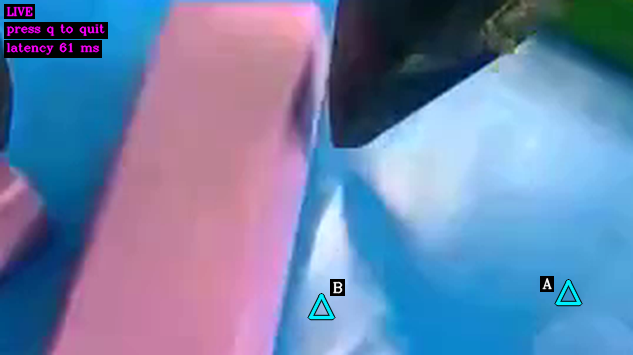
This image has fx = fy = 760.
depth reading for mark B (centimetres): 11.2
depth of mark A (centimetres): 11.3
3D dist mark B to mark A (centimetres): 3.5
